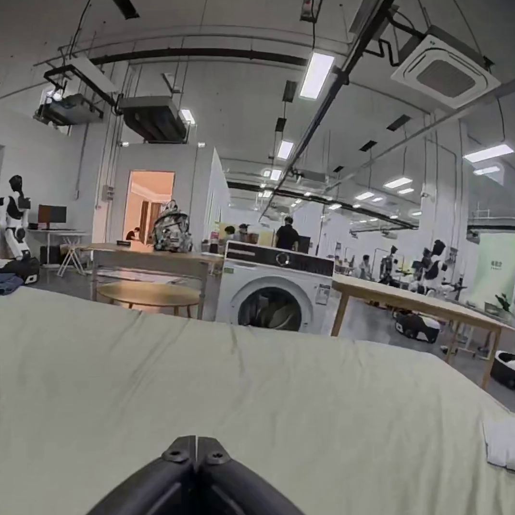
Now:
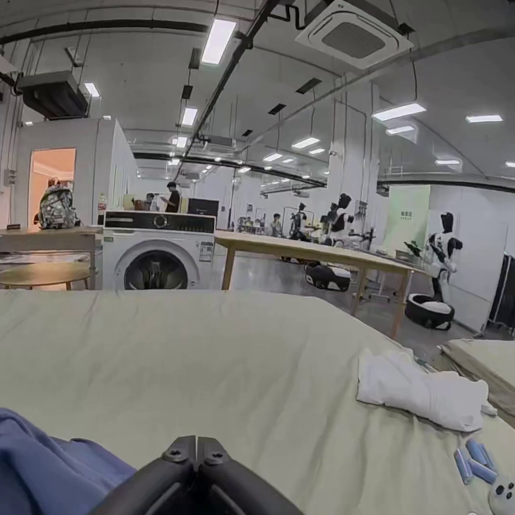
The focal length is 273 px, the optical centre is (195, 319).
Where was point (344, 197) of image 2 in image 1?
[438, 243]
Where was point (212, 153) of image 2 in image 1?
[303, 188]
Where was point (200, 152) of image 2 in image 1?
[293, 186]
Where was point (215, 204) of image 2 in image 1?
[306, 240]
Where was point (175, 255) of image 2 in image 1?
[292, 294]
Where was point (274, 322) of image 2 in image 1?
[409, 380]
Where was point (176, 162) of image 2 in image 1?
[268, 194]
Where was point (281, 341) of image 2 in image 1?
[421, 401]
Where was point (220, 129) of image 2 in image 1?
[313, 163]
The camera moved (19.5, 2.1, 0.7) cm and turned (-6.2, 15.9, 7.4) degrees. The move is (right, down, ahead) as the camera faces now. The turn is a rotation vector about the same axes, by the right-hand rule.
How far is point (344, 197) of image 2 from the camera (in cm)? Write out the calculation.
In image 1: (438, 243)
Lens distortion: too large to triangulate
Depth by eye ≈ 362.2 cm
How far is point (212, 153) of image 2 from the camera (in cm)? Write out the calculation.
In image 1: (303, 188)
Lens distortion: too large to triangulate
Depth by eye ≈ 702.4 cm
